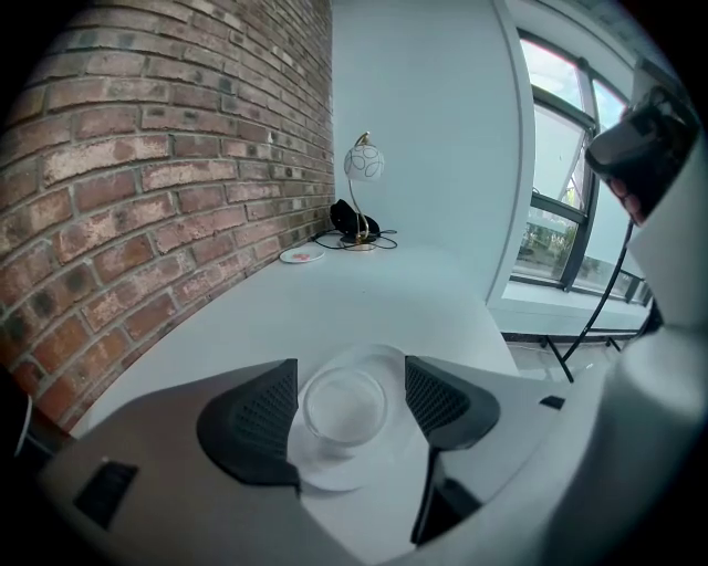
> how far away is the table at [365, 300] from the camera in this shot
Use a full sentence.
The distance from the camera to the table at [365, 300] comes out to 338 mm.
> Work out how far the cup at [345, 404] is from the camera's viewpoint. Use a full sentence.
The cup at [345, 404] lies at roughly 156 mm from the camera.
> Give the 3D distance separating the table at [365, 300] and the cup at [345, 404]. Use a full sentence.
The distance separating the table at [365, 300] and the cup at [345, 404] is roughly 207 mm.
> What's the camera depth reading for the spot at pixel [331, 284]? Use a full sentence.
The spot at pixel [331, 284] is at a depth of 397 mm.
